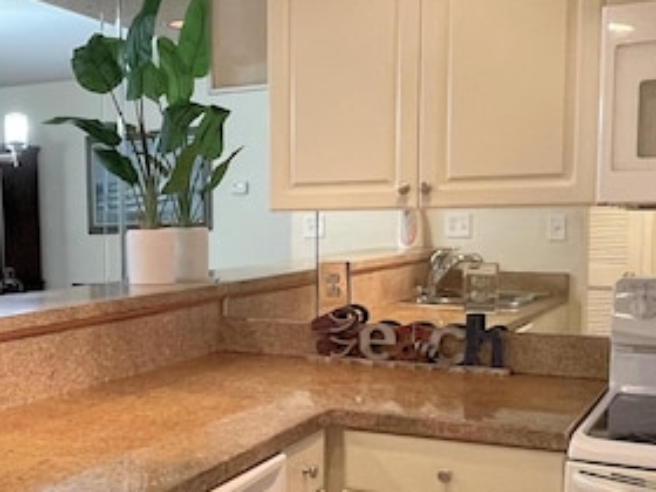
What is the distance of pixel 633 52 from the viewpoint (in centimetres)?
191

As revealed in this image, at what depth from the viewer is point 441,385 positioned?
2177 millimetres

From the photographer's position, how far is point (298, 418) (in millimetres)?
1788

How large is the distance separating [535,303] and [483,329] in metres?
0.14

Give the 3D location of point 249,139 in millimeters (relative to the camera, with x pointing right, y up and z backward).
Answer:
(-360, 472, -4046)

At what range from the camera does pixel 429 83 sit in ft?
7.48

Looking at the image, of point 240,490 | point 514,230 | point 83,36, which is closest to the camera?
point 240,490

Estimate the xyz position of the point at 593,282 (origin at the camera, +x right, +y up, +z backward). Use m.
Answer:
(0.63, -0.09, -2.29)

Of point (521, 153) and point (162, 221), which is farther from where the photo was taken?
point (162, 221)

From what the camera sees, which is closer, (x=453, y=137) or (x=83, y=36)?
(x=453, y=137)

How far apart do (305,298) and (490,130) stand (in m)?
0.85

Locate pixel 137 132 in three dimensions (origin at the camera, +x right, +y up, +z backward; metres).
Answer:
(-0.56, 0.33, -2.61)

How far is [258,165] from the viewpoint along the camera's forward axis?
13.8 ft

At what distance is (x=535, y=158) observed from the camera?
2.19 meters

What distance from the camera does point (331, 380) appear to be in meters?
2.20

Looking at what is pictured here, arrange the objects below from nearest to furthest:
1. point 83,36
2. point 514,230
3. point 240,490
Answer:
point 240,490, point 514,230, point 83,36

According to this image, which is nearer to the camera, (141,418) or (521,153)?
(141,418)

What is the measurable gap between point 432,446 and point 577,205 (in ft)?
2.30

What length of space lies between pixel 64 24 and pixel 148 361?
6.94ft

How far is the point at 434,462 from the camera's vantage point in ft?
5.97

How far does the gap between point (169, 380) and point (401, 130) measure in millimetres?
848

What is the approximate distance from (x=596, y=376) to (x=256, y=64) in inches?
52.7

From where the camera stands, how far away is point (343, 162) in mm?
2378
